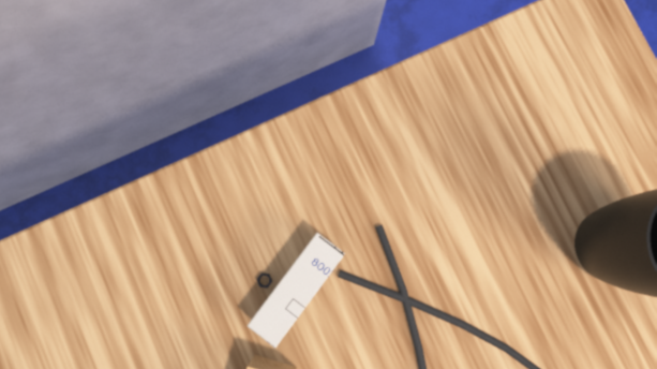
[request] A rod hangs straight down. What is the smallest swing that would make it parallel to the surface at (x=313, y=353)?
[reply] 90 deg
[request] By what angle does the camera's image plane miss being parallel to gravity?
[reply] 83 deg
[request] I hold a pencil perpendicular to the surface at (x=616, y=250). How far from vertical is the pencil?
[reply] 88 deg
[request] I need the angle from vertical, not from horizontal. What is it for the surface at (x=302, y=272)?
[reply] 90 deg
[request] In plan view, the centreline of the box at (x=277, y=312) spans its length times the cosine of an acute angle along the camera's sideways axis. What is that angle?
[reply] 53 deg
